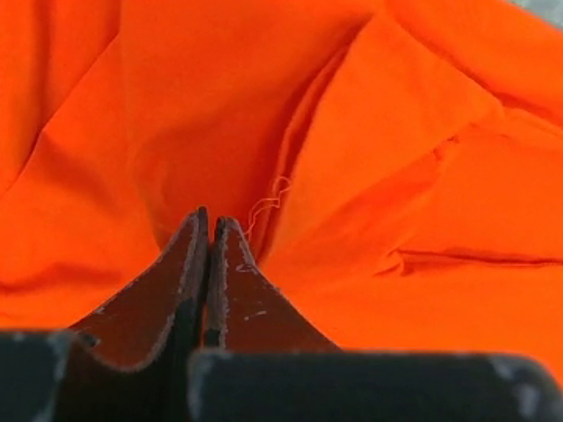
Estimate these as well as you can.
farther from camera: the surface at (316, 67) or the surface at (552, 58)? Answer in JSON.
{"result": "surface at (552, 58)"}
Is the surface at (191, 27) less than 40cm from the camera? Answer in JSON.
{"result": true}
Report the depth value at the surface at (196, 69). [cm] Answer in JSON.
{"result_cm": 23}
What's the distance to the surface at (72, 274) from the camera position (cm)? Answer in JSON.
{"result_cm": 25}
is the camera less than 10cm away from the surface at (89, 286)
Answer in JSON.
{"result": false}
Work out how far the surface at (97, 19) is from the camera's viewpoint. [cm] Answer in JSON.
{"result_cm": 22}
